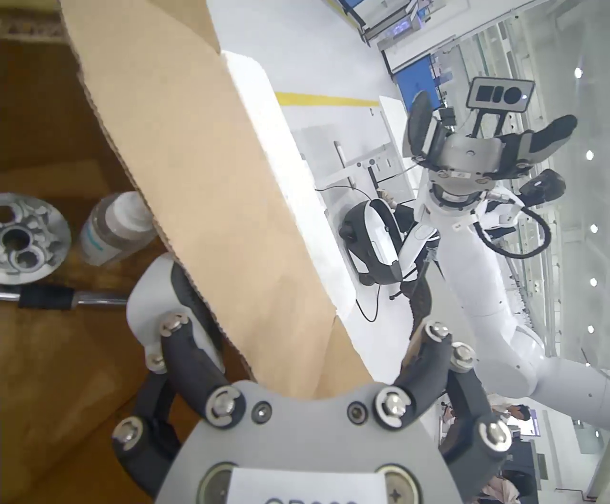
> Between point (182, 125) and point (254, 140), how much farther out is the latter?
1.9in
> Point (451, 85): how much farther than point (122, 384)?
250.1in
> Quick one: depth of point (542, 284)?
235.2in
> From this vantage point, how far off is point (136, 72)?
4.1in
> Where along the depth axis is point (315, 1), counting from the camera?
99.1in
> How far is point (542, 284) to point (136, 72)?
349.3in
